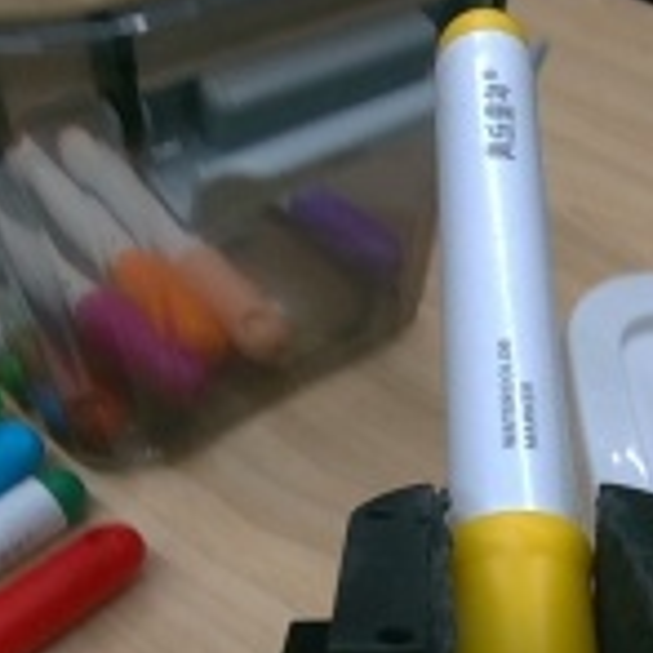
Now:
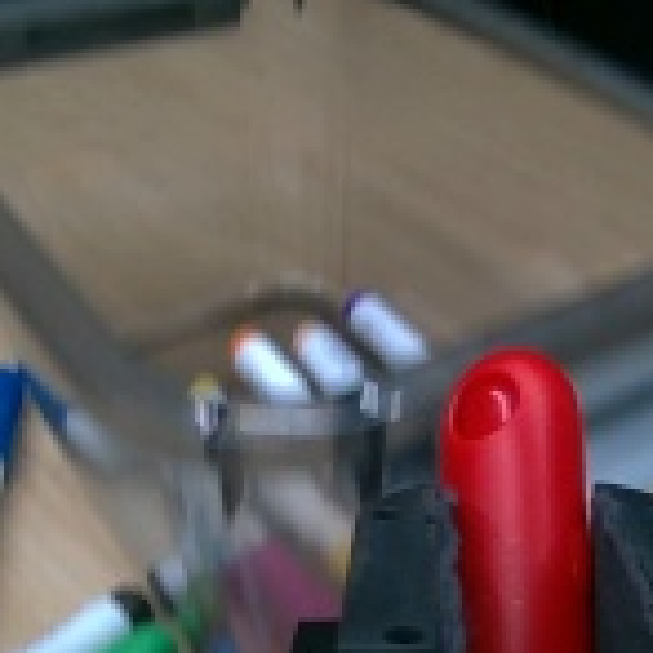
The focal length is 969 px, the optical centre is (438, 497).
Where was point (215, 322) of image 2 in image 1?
hidden
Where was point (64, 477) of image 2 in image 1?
out of view
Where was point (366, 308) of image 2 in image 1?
hidden
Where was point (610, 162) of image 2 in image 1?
out of view
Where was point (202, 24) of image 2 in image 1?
out of view
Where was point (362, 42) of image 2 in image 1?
out of view
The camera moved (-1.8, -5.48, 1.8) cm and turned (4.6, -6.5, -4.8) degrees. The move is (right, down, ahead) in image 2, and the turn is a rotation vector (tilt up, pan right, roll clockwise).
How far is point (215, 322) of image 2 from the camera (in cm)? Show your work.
In image 1: hidden, so can't triangulate
Depth by eye ≈ 37.9 cm
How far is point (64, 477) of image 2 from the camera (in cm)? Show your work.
In image 1: out of view, so can't triangulate
Depth by eye ≈ 31.5 cm
